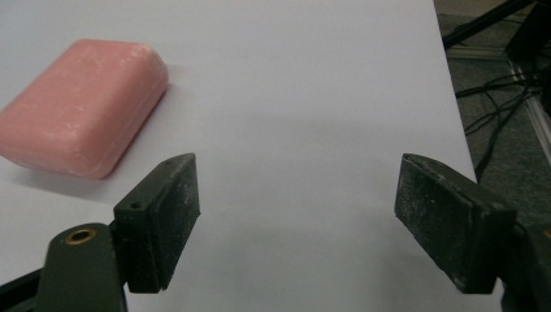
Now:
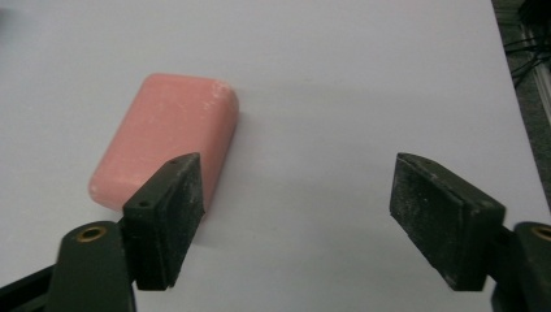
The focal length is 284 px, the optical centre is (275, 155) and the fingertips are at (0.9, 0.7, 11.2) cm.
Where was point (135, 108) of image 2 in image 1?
[54, 65]
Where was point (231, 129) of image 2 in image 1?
[157, 95]
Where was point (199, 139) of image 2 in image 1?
[108, 90]
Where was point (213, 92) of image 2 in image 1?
[132, 52]
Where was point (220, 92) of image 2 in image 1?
[139, 52]
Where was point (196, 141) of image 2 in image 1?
[104, 91]
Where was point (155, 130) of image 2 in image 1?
[67, 82]
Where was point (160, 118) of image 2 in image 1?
[74, 72]
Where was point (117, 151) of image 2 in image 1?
[24, 100]
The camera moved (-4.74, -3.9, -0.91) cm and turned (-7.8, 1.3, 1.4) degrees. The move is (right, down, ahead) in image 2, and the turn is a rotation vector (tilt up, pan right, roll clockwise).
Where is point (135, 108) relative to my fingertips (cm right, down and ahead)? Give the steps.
Match in image 1: (54, 65)
Lens distortion: small
Corrected for the turn = (54, 65) rotated by (7.8, -1.3, -1.4) degrees = (28, 24)
Parallax in x = 28 - 135 = -107 px
Pixels from centre = 28 - 275 = -247 px
Depth = (focal length * move right - pixels from centre * move ahead) / parallax = (284 * (-4.74) - (-247) * (-0.91)) / (-107) = (-1346.16 - 224.77) / (-107) = -1570.93 / (-107) = 14.7 cm
Right of the camera = (x - centre x) * depth / focal length = (135 - 275) * 14.7 / 284 = -7.2 cm
Down from the camera = (y - centre y) * depth / focal length = (108 - 155) * 14.7 / 284 = -2.4 cm
Offset = (right, down, depth) - fingertips = (-7.2, -2.4, 14.7) - (0.9, 0.7, 11.2) = (-8.1, -3.1, 3.5) cm
If I closed now, would that point be between the fingertips? no
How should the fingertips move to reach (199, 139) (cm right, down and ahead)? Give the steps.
Match in image 1: (108, 90)
Lens distortion: small
Corrected for the turn = (108, 90) rotated by (7.8, -1.3, -1.4) degrees = (90, 51)
Parallax in x = 90 - 199 = -109 px
Pixels from centre = 90 - 275 = -185 px
Depth = (focal length * move right - pixels from centre * move ahead) / parallax = (284 * (-4.74) - (-185) * (-0.91)) / (-109) = (-1346.16 - 168.35) / (-109) = -1514.51 / (-109) = 13.9 cm
Right of the camera = (x - centre x) * depth / focal length = (199 - 275) * 13.9 / 284 = -3.7 cm
Down from the camera = (y - centre y) * depth / focal length = (139 - 155) * 13.9 / 284 = -0.8 cm
Offset = (right, down, depth) - fingertips = (-3.7, -0.8, 13.9) - (0.9, 0.7, 11.2) = (-4.6, -1.5, 2.7) cm
If I closed now, would that point be between the fingertips? no
